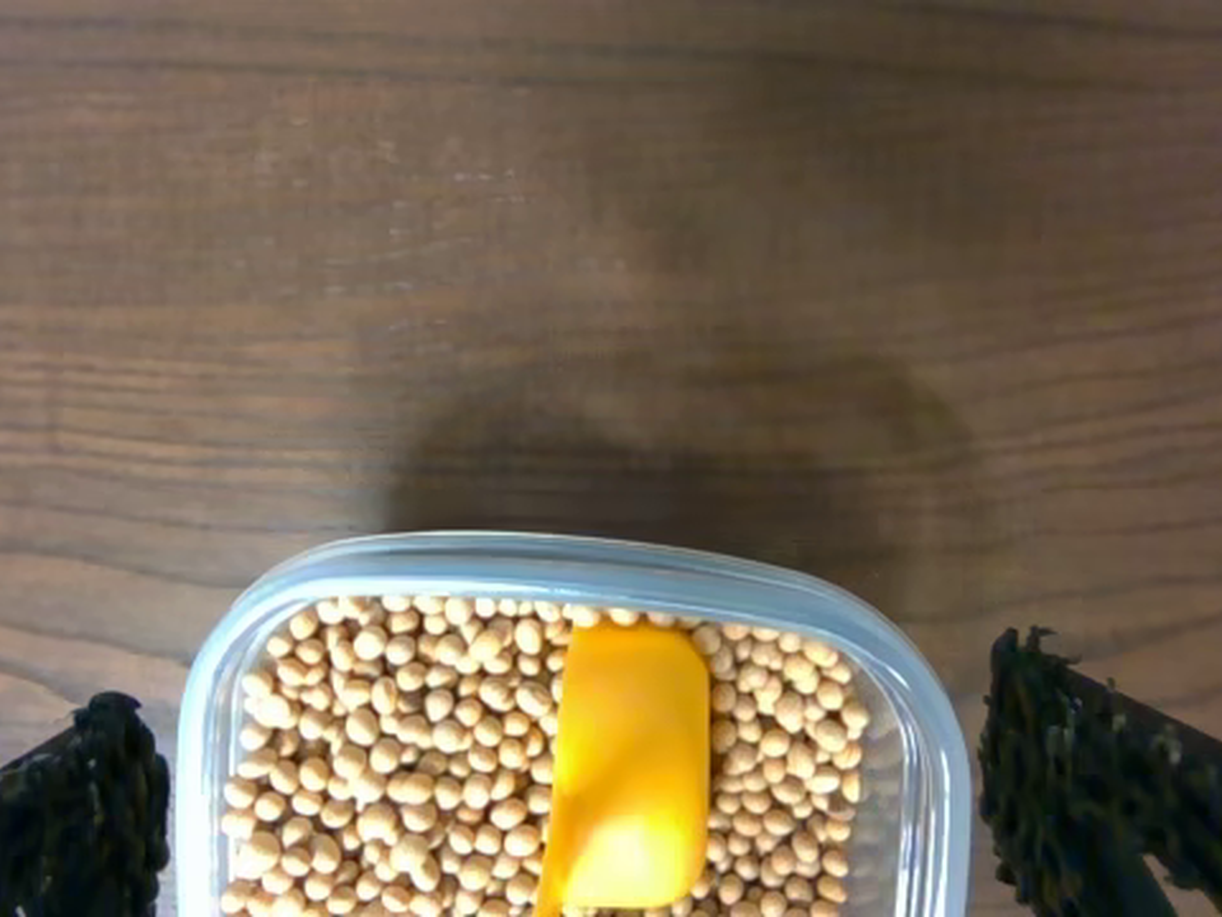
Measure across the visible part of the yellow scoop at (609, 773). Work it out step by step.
True size ≈ 3.1 cm
Opposite edges: (555, 767), (706, 784)
Apparent size = √((706 − 555)² + (784 − 767)²) = 152 px
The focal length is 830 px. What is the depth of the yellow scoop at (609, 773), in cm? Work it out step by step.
Depth = focal length × true size ÷ apparent size = 830 × 3.1 ÷ 152 = 16.9 cm
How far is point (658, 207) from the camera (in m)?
0.223
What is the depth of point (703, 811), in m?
0.169
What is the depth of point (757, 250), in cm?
22.1
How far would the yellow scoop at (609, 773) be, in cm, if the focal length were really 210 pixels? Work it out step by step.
Depth = focal length × true size ÷ apparent size = 210 × 3.1 ÷ 152 = 4.3 cm
